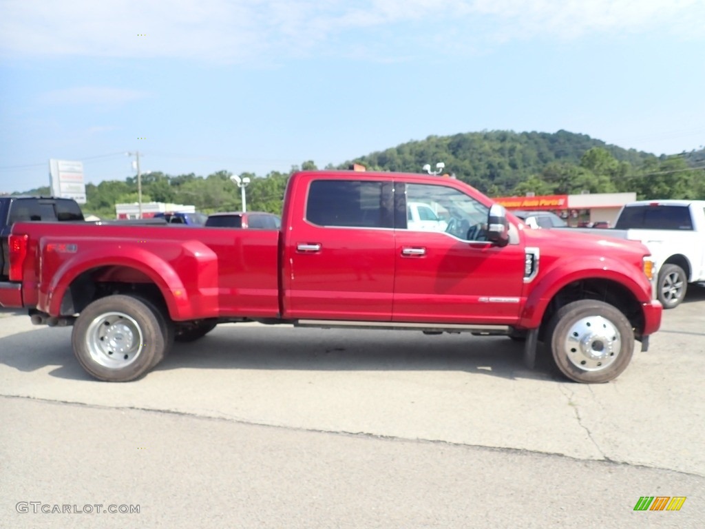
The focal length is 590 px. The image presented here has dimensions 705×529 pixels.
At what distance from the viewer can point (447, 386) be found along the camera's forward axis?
562 cm

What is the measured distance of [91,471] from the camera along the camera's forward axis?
3877 millimetres

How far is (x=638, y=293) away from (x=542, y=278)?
3.08ft

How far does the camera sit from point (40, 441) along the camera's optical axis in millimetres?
4391

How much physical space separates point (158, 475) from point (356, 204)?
3.07m

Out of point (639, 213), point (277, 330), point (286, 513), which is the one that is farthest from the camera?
point (639, 213)

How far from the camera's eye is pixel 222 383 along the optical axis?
580cm

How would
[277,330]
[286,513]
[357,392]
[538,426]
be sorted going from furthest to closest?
1. [277,330]
2. [357,392]
3. [538,426]
4. [286,513]

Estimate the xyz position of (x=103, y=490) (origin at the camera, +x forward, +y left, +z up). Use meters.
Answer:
(3.62, 1.53, -1.39)

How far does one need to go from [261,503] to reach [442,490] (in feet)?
3.61

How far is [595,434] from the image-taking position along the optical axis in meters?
4.47

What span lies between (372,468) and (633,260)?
11.4ft

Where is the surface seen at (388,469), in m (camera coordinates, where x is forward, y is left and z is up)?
(3.90, -0.24, -1.36)

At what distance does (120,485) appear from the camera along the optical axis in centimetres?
368

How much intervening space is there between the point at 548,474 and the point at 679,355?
380cm

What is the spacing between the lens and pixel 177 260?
18.6 ft

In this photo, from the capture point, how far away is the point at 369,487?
3.66m

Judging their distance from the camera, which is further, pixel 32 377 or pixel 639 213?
pixel 639 213

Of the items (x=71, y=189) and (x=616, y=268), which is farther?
(x=71, y=189)

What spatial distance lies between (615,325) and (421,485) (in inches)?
115

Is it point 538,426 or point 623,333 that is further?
point 623,333

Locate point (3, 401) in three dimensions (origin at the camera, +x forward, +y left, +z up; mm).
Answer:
(5324, 3159, -1236)

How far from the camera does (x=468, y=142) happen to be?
39.0m
